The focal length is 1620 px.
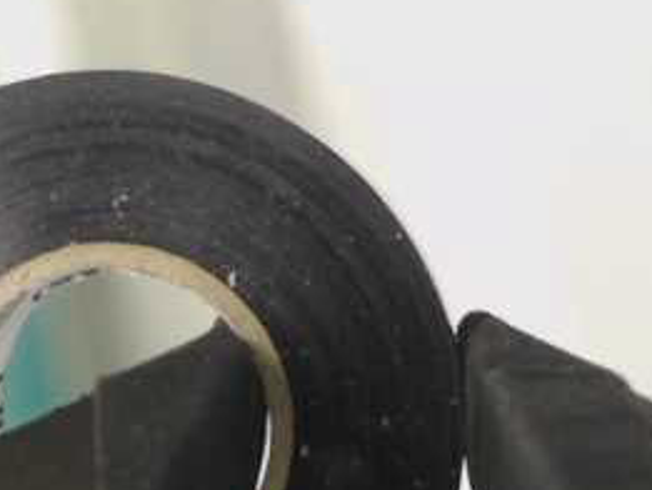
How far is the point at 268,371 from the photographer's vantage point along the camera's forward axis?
14.5 cm

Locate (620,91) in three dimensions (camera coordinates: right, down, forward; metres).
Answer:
(0.044, -0.023, 0.244)

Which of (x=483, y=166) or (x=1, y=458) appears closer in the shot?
(x=1, y=458)

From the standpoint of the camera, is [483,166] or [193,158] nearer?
[193,158]

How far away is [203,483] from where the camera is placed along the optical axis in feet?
0.40

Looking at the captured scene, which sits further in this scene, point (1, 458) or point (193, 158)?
point (193, 158)

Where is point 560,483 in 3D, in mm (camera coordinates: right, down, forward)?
(15, 15, 103)

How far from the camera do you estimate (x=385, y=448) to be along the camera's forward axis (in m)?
0.15

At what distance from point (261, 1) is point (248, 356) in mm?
110

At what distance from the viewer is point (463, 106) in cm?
24.3

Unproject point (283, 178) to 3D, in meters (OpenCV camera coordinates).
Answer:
(-0.004, -0.006, 0.147)

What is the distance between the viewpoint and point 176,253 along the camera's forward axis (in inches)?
5.78

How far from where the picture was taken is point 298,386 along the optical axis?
14.6cm

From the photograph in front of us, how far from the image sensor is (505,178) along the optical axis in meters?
0.24

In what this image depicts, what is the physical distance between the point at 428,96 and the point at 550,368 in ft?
0.38

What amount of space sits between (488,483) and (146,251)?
4.1 centimetres

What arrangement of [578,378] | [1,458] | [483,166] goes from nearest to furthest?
[1,458]
[578,378]
[483,166]

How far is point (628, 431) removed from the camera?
0.11m

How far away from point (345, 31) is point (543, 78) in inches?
1.20

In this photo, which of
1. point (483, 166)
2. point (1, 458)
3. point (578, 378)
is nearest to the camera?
point (1, 458)

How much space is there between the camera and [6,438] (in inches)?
4.40

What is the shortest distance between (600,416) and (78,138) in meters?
0.06
